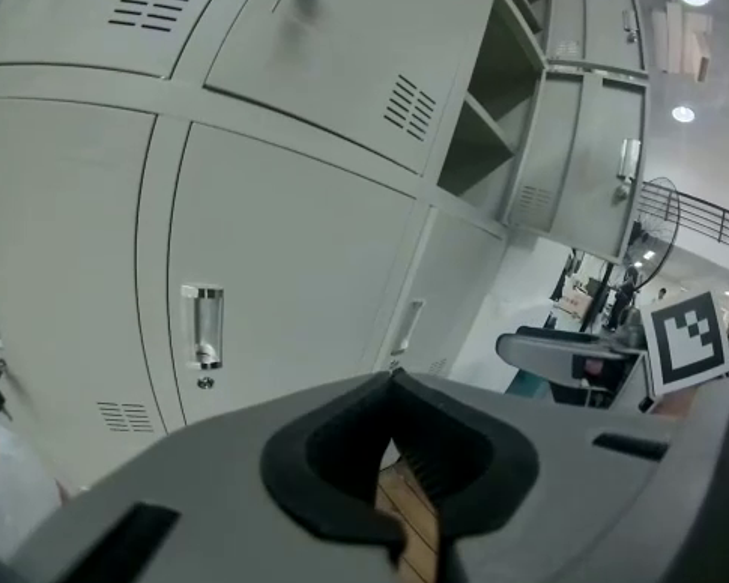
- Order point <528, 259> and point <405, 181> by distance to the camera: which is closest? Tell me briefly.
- Of point <528, 259> and point <405, 181>, nearest the camera position is point <405, 181>.
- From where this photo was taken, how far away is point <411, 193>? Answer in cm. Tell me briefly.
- Point <411, 193> sits 27.2 centimeters from the camera.
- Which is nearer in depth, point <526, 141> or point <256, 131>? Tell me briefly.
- Of point <526, 141> and point <256, 131>, the one in front from the camera's view is point <256, 131>.
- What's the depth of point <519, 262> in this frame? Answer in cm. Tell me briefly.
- Along the camera's viewing axis, point <519, 262> is 46.9 centimeters out.
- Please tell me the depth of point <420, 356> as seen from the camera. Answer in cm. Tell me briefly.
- The camera sees point <420, 356> at a depth of 45.9 centimeters.
